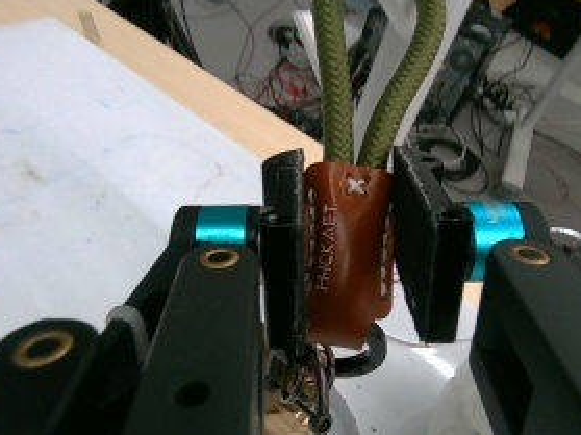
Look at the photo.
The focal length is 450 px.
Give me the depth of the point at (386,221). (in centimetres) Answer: 10.5 cm
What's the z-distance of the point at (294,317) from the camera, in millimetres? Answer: 91 mm
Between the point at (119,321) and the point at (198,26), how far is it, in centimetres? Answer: 196.1 cm
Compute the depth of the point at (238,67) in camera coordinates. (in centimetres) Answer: 169.0 cm
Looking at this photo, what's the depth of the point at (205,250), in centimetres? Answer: 7.8 cm
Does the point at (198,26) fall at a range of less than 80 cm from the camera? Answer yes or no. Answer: no
